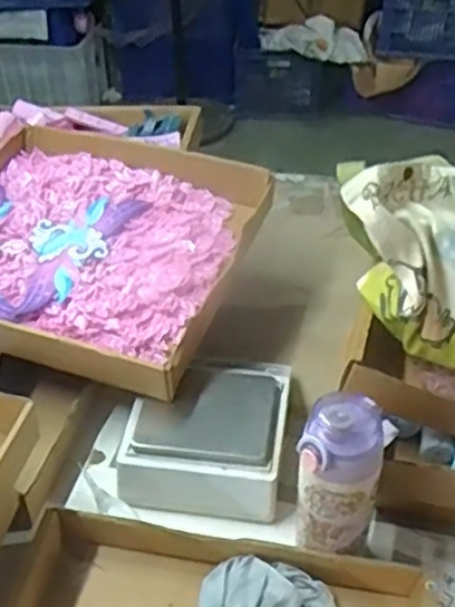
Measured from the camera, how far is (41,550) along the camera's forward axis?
691 mm

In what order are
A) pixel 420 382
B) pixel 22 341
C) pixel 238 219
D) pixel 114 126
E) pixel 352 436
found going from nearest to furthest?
pixel 352 436 → pixel 420 382 → pixel 22 341 → pixel 238 219 → pixel 114 126

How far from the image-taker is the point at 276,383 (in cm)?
85.3

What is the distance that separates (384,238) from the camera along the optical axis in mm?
674

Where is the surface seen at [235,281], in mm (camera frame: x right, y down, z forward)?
(11, -29, 1019)

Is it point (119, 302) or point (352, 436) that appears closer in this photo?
point (352, 436)

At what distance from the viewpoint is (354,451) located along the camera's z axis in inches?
23.77

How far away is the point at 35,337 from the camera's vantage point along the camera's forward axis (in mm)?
869

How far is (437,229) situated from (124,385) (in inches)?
14.68

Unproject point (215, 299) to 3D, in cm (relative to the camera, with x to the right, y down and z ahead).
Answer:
(-1.5, -0.4, 90.6)

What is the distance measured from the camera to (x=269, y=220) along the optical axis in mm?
1212

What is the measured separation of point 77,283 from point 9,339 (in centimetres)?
10.9

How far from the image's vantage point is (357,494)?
2.068ft

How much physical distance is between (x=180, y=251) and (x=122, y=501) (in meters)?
0.34

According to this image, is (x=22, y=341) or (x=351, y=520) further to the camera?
(x=22, y=341)

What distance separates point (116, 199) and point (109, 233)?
0.07 meters

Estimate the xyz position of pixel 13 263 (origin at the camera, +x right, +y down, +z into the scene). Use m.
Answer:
(-0.273, -0.051, 0.935)

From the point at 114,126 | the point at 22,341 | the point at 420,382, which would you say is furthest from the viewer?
the point at 114,126

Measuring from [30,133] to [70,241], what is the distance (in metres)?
0.24

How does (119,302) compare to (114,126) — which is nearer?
(119,302)

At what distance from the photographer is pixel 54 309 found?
2.905 ft

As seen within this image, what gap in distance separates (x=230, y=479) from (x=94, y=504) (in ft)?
0.55

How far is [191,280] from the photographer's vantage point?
0.94 m
